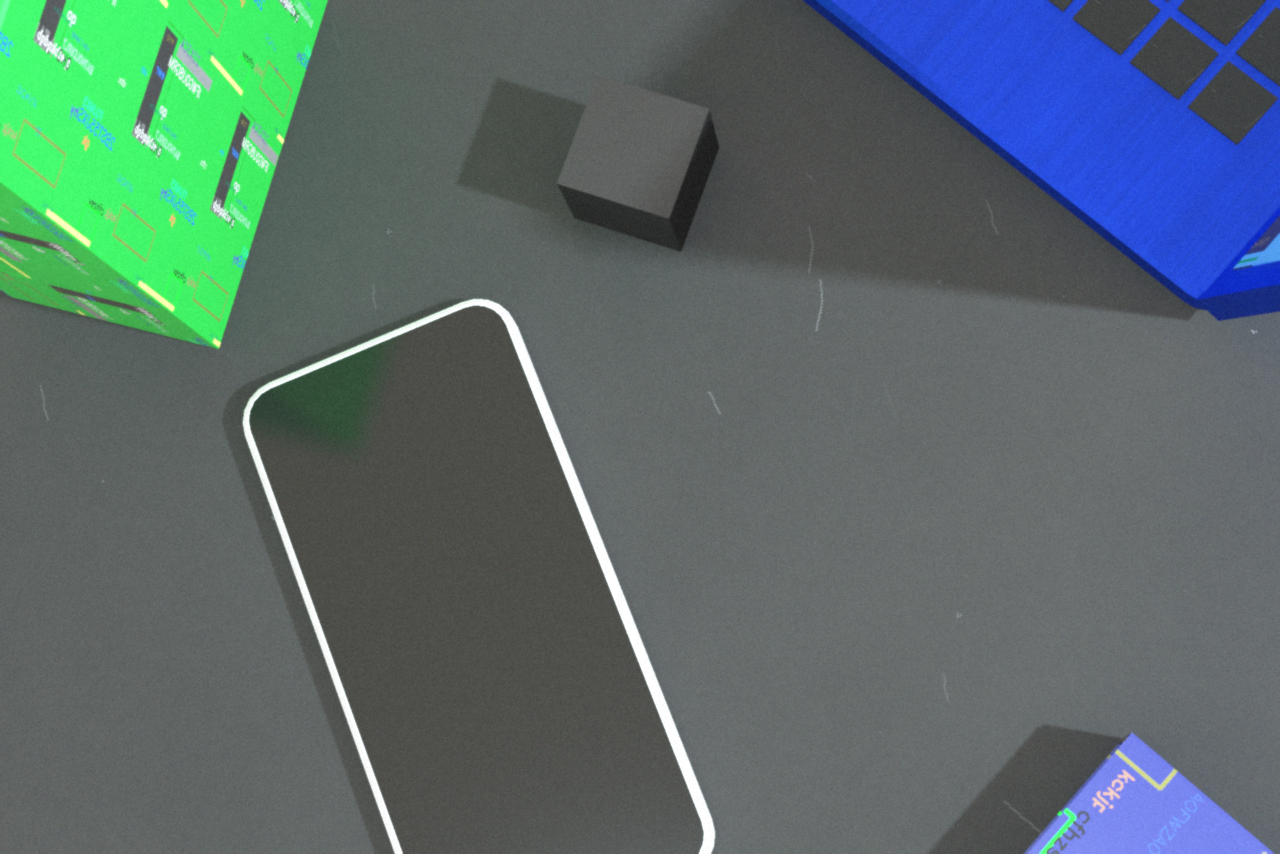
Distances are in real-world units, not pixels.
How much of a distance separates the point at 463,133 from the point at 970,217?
5.47 inches

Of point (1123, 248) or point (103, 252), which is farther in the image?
point (1123, 248)

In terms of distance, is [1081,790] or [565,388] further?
[565,388]

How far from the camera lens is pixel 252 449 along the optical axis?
586 millimetres

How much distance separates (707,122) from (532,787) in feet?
0.574

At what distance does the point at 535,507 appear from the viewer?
1.880 feet

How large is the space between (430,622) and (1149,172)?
0.218 m

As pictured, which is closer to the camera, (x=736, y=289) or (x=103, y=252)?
(x=103, y=252)

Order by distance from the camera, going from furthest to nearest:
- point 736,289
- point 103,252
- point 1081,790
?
point 736,289 > point 1081,790 > point 103,252

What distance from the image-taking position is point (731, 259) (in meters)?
0.589

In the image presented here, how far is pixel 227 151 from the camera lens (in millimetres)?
572

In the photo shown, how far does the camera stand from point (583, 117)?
1.867 ft

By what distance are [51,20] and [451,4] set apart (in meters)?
0.171

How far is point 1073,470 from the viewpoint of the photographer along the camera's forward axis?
567 millimetres

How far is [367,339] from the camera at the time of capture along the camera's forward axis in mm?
596

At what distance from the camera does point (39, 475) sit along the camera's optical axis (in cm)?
60.0

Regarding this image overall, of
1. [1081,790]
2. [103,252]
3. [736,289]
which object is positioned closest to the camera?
[103,252]

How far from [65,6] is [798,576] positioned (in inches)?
9.06

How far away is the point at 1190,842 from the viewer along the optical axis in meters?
0.523

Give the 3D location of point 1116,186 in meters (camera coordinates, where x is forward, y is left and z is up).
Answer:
(0.568, -0.122, 0.062)

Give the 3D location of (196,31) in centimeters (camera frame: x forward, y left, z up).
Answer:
(53.4, 10.7, 9.5)

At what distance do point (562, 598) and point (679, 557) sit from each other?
32mm

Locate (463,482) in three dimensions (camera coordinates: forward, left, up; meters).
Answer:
(0.577, 0.046, -0.014)
